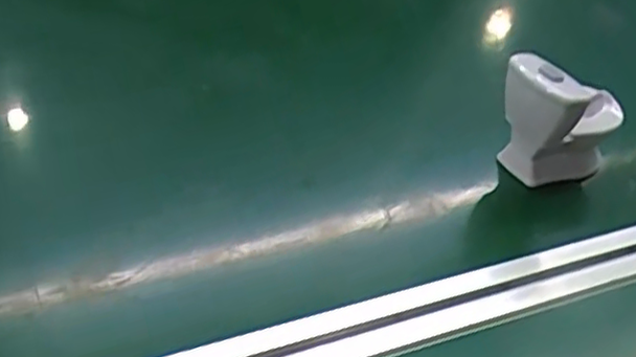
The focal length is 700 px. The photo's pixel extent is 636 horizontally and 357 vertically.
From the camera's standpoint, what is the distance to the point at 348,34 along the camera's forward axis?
1092 mm

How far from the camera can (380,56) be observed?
1.16 m

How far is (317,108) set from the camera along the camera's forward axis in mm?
1214

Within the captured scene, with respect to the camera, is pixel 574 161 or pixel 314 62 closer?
pixel 574 161

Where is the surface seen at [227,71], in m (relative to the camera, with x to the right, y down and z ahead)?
(-0.130, -0.153, 1.004)

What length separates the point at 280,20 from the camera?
41.00 inches

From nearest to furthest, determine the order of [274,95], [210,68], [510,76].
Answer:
[510,76] < [210,68] < [274,95]

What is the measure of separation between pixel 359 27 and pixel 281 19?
0.13 metres

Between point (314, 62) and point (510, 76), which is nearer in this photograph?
point (510, 76)

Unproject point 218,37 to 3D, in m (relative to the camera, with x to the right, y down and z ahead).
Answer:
(-0.139, -0.196, 0.973)

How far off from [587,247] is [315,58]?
69.1cm

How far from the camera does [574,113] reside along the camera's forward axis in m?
0.51

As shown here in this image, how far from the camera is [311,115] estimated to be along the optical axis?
1193mm

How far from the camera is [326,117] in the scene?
1221 millimetres

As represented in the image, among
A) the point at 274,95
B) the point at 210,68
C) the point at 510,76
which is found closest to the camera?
the point at 510,76

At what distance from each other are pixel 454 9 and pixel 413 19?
7.6cm

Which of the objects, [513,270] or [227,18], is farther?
[227,18]

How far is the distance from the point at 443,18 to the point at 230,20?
372 mm

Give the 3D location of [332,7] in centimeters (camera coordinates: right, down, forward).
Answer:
(2.1, -25.5, 104.5)

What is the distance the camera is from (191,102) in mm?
1019

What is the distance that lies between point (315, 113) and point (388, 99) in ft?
0.55

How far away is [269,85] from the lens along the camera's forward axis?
1.11 metres
